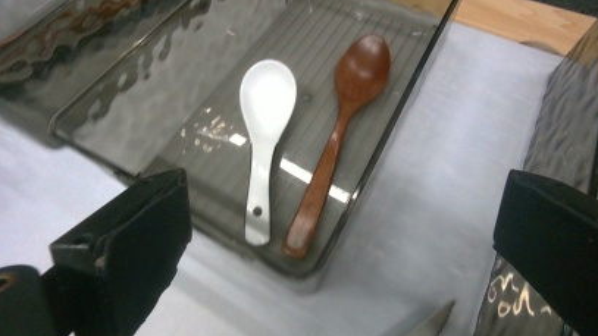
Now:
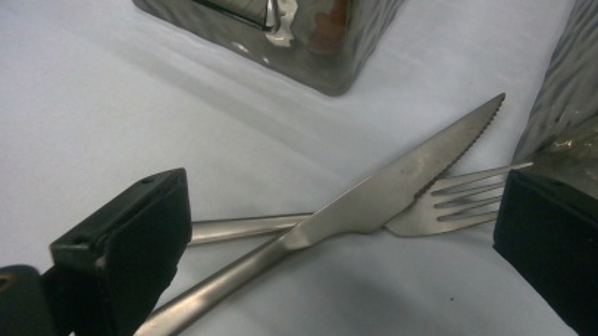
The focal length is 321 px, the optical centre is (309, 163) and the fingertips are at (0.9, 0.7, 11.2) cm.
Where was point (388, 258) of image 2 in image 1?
out of view
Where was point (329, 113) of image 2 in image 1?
[301, 311]
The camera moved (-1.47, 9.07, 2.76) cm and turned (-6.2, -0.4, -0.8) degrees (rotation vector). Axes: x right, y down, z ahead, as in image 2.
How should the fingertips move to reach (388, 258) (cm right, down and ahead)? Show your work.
Same point in image 1: out of view, so can't triangulate
Depth by eye ≈ 13.7 cm
Right of the camera = (x - centre x) × depth / focal length = (388 - 309) × 13.7 / 321 = 3.4 cm
Down from the camera = (y - centre y) × depth / focal length = (258 - 163) × 13.7 / 321 = 4.1 cm
From the fingertips = (right, down, depth) - fingertips = (3.4, 4.1, 13.7) - (0.9, 0.7, 11.2) = (2.5, 3.4, 2.5) cm
Between the fingers? no
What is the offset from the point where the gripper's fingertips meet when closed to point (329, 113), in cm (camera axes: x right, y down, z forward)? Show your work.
Same point in image 1: (301, 311)
Lens distortion: small
Corrected for the turn = (301, 311) rotated by (6.2, 0.4, 0.8) degrees = (302, 271)
Parallax in y = 271 - 113 = 158 px
Pixels from centre = 271 - 163 = 108 px
Depth = (focal length × move down - pixels from centre × move ahead) / parallax = (321 × 9.07 - 108 × 2.76) / 158 = (2911.47 - 298.08) / 158 = 2613.39 / 158 = 16.5 cm
Right of the camera = (x - centre x) × depth / focal length = (329 - 309) × 16.5 / 321 = 1.0 cm
Down from the camera = (y - centre y) × depth / focal length = (113 - 163) × 16.5 / 321 = -2.6 cm
From the fingertips = (right, down, depth) - fingertips = (1.0, -2.6, 16.5) - (0.9, 0.7, 11.2) = (0.1, -3.3, 5.3) cm
Between the fingers? no
